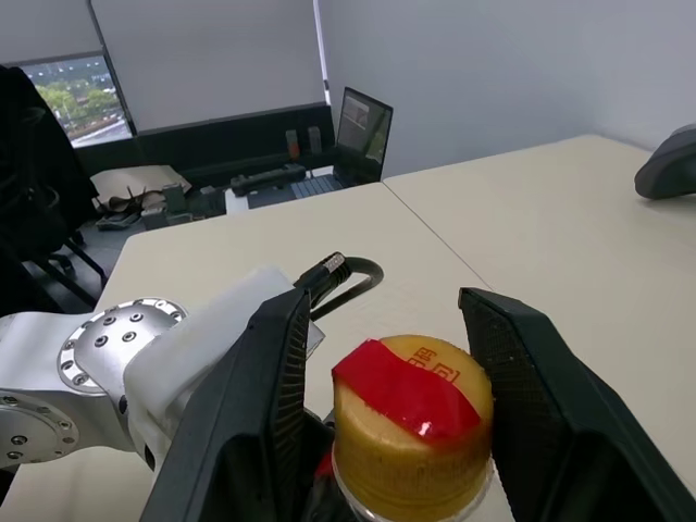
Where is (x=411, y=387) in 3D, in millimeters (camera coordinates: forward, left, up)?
(76, -13, -22)

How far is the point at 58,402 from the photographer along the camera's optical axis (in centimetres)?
18.1

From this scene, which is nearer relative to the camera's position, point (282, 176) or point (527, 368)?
point (527, 368)

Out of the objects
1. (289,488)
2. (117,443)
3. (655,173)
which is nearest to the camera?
(289,488)

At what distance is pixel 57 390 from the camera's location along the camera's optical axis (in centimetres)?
17.7

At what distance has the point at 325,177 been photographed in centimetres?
109.8

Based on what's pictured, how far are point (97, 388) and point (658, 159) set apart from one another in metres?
0.580

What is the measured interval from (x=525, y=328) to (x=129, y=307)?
0.630 feet

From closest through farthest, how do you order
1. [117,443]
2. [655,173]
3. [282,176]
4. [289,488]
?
[289,488]
[117,443]
[655,173]
[282,176]

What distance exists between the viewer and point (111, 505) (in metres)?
0.274

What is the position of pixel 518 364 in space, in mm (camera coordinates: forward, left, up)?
(71, -30, -17)

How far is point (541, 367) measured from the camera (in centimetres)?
6.6

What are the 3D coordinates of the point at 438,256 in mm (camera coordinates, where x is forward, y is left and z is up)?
(482, -112, 8)

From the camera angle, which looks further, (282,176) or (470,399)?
(282,176)

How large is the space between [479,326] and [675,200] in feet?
1.933

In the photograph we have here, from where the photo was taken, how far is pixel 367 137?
0.932m

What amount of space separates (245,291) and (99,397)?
9.4cm

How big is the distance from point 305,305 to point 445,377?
3.0cm

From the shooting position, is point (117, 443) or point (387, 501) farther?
point (117, 443)

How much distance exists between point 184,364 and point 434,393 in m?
0.071

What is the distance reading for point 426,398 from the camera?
2.91 inches

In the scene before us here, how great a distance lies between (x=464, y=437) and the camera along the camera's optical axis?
0.070m

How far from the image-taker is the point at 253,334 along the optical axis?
0.074 m
